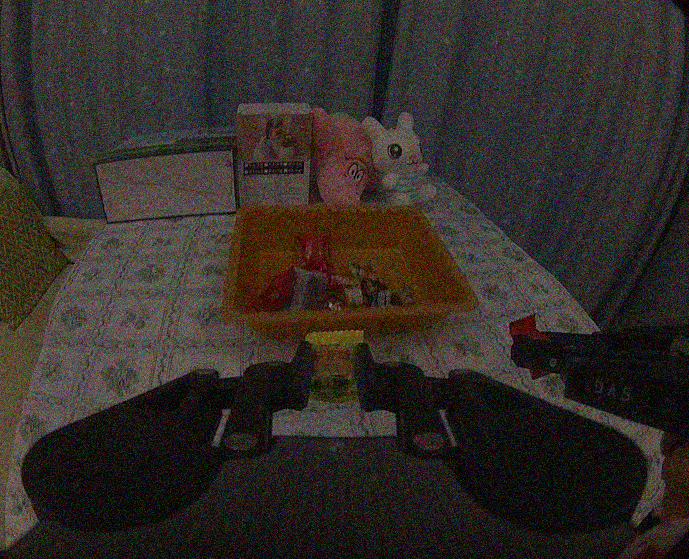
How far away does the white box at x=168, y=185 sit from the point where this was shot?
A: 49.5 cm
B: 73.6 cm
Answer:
A
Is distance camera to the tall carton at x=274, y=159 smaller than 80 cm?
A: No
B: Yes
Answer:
B
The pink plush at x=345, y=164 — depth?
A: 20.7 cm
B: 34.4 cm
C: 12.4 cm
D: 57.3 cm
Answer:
D
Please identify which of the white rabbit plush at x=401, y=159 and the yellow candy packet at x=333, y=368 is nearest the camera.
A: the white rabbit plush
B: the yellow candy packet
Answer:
B
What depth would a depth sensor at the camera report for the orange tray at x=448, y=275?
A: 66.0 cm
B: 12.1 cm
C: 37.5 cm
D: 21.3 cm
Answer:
C
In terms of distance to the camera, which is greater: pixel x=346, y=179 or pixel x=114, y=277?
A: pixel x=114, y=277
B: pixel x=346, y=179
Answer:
B
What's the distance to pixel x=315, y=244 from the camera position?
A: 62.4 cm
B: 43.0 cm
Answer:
B
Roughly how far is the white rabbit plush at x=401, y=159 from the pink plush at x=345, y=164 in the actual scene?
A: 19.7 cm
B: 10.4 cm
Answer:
B
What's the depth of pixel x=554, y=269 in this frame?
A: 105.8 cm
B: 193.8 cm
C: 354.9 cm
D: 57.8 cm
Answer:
A
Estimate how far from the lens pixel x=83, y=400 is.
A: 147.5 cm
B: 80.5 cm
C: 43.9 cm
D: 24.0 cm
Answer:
D
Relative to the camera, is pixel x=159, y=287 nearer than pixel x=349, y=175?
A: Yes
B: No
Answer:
A
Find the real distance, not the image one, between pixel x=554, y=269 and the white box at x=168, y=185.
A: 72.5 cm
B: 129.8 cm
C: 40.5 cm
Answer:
B
